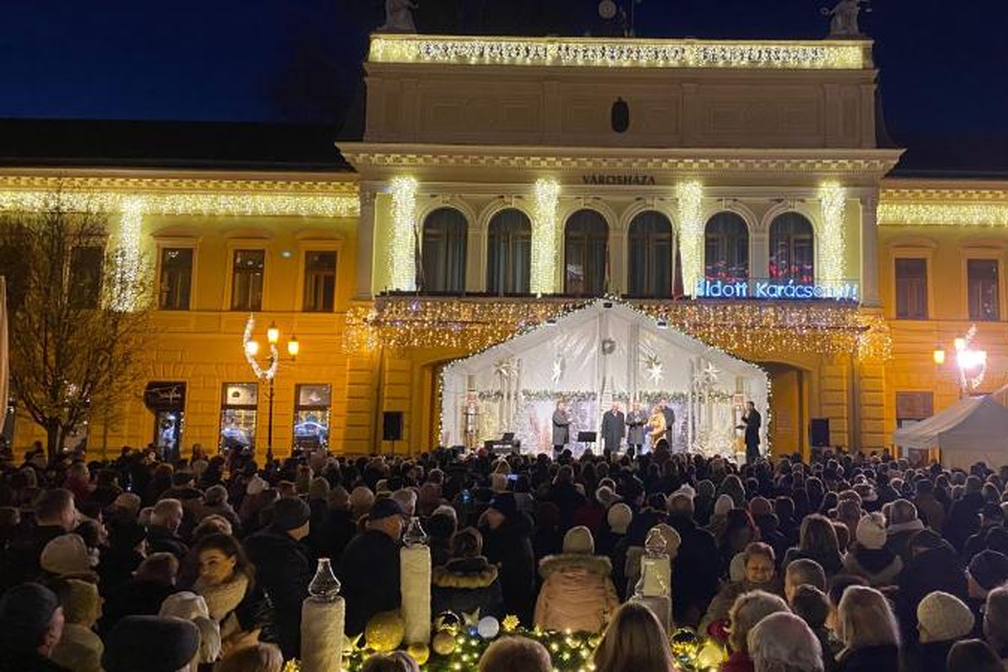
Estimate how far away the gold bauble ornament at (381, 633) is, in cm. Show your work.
Opposite edges: (386, 611), (386, 651)
Physical span ~ 26.7 cm
Span in the image = 651 - 611 = 40 px
Focal length ~ 1020 px
Distance = focal length * physical span / span in the image = 1020 * 26.7 / 40 = 680.9 cm
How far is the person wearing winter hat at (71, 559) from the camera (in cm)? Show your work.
Opposite edges: (39, 558), (96, 557)
Physical span ~ 37.9 cm
Span in the image = sqrt((96 - 39)**2 + (558 - 557)**2) = 57 px
Distance = focal length * physical span / span in the image = 1020 * 37.9 / 57 = 678.2 cm
